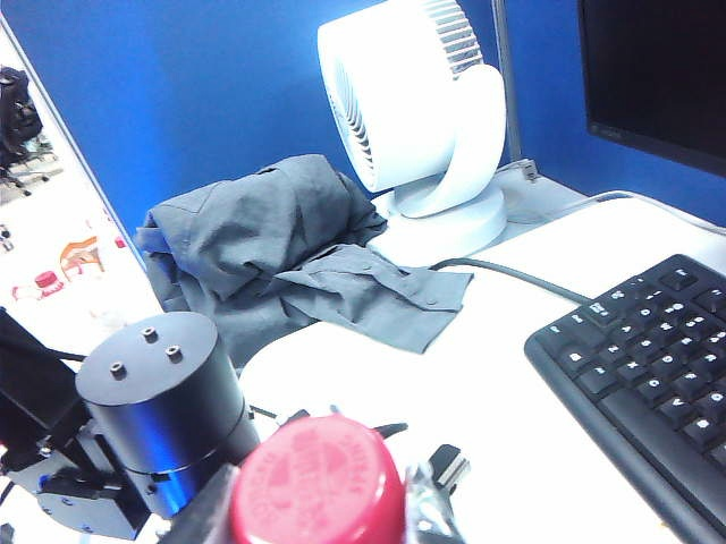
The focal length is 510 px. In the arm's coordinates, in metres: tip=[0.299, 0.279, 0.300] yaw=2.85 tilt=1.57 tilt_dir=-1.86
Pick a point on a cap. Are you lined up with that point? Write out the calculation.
Cap: pixel (319, 482)
Where the gripper would land if lowered vertically: (321, 470)
Error right in the image ≈ 0.002 m
Error up in the image ≈ -0.006 m
Image right, in the arm's axes = (cos(yaw), sin(yaw)) = (cos(2.85), sin(2.85)) = (-0.958, 0.287)
Image up, in the arm's axes = (-sin(yaw), cos(yaw)) = (-0.287, -0.958)
Move = error right * image right + error up * image up = 0.002 * (-0.958, 0.287) + (-0.006) * (-0.287, -0.958) = (0.000, 0.006) m
Target = tip + move = (0.299, 0.279) + (0.000, 0.006) = (0.299, 0.285) m
Distance to move = sqrt(0.000^2 + 0.006^2) = 0.006 m
Lined up (within 0.02 m)? 0.006 < 0.02, so yes
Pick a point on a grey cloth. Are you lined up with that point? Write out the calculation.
Grey cloth: pixel (285, 251)
Where the gripper would land if lowered vertically: (321, 470)
Error right in the image ≈ -0.124 m
Error up in the image ≈ 0.395 m
Image right, in the arm's axes = (cos(yaw), sin(yaw)) = (cos(2.85), sin(2.85)) = (-0.958, 0.287)
Image up, in the arm's axes = (-sin(yaw), cos(yaw)) = (-0.287, -0.958)
Move = error right * image right + error up * image up = -0.124 * (-0.958, 0.287) + 0.395 * (-0.287, -0.958) = (0.005, -0.414) m
Target = tip + move = (0.299, 0.279) + (0.005, -0.414) = (0.304, -0.135) m
Distance to move = sqrt(0.005^2 + (-0.414)^2) = 0.414 m
Lined up (within 0.02 m)? 0.414 >= 0.02, so no
